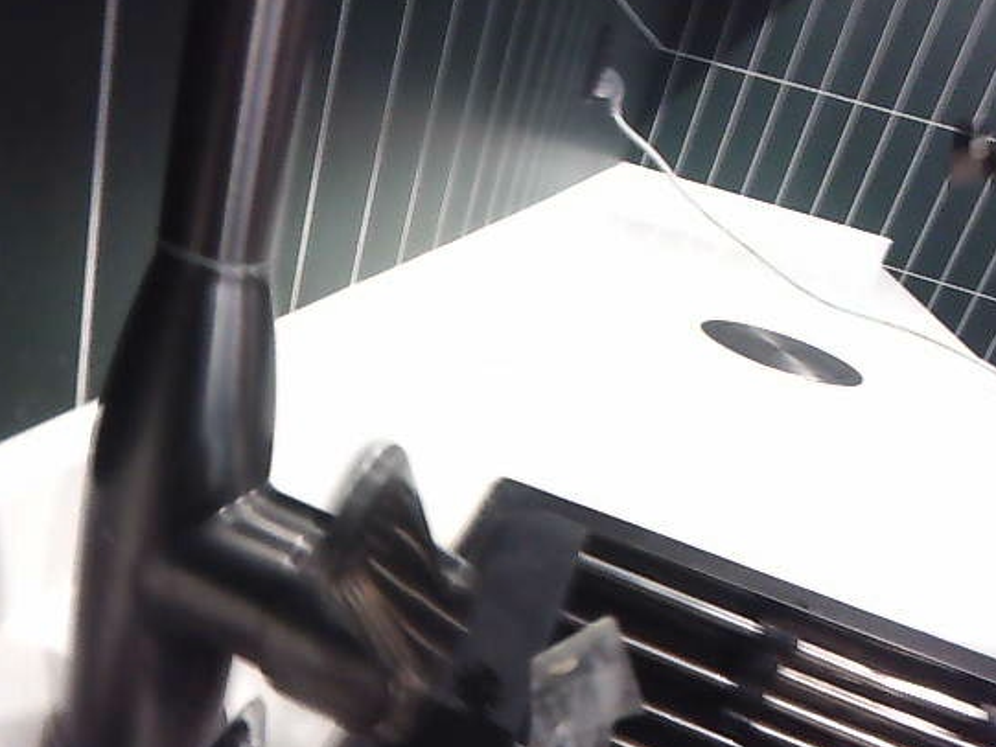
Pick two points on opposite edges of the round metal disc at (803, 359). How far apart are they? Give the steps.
Physical size ~ 16.4 cm
Edge pixels: (701, 325), (860, 378)
Size in pixels = sqrt((860 - 701)**2 + (378 - 325)**2) = 168 px
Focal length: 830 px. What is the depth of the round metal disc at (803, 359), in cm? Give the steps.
Distance = focal length * physical size / size in pixels = 830 * 16.4 / 168 = 81.0 cm
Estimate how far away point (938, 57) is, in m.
1.688
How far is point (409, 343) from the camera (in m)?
0.599
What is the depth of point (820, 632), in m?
0.388
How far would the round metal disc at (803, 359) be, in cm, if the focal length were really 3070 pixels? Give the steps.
Distance = focal length * physical size / size in pixels = 3070 * 16.4 / 168 = 299.7 cm
